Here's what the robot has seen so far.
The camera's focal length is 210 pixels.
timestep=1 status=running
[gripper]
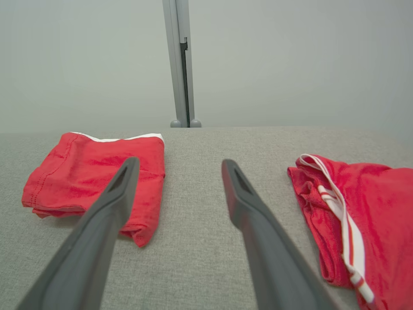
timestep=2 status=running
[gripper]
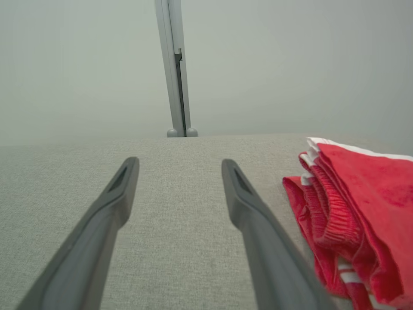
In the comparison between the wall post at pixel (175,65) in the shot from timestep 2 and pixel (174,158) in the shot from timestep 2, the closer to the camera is pixel (174,158) in the shot from timestep 2.
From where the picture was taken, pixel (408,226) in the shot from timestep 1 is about 21.0 cm away.
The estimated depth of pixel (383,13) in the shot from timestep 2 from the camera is 56.0 cm.
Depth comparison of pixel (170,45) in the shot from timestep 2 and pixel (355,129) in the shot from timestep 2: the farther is pixel (355,129) in the shot from timestep 2.
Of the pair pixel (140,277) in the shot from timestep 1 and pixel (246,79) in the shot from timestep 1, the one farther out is pixel (246,79) in the shot from timestep 1.
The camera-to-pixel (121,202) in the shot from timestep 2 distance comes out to 7.8 cm.
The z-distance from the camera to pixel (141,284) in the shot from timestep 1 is 18.6 cm.
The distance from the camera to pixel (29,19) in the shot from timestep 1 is 58.1 cm.
